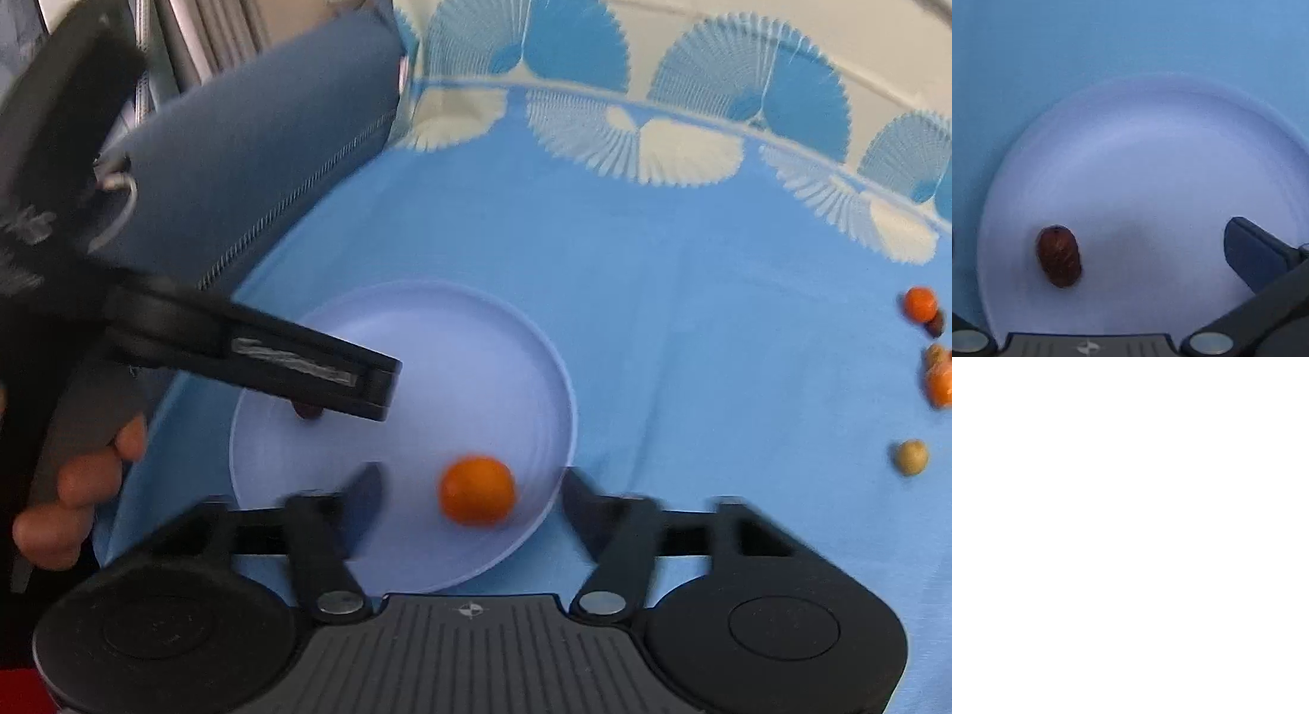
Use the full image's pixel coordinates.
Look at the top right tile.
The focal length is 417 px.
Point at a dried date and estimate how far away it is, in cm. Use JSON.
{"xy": [1058, 256], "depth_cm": 19.1}
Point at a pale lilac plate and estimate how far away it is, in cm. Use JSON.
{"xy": [1216, 104], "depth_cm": 24.4}
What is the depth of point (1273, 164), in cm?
23.2
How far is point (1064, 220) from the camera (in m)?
0.22
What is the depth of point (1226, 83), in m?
0.28
